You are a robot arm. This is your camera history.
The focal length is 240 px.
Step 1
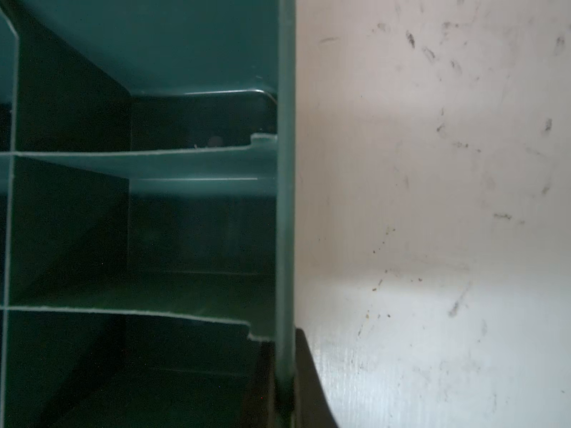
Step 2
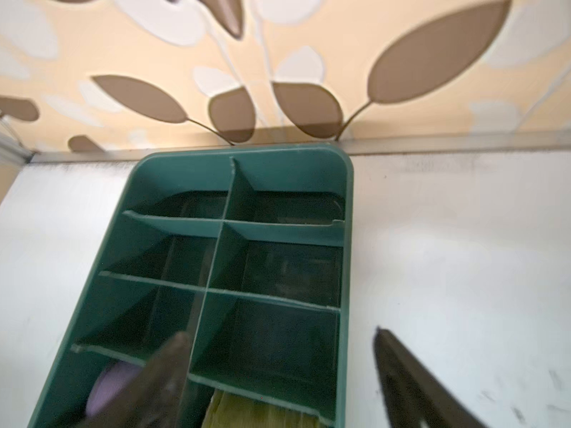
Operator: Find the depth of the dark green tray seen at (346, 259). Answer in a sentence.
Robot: The dark green tray seen at (346, 259) sits about 180 millimeters away.
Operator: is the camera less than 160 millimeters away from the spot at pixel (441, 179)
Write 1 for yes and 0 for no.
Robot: 0
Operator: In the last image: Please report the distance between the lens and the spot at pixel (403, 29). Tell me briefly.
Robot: Around 194 millimeters.
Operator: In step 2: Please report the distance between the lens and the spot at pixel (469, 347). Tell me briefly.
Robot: I'd say 206 millimeters.
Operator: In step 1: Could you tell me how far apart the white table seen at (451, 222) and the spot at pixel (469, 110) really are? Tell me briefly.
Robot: That's roughly 64 millimeters.
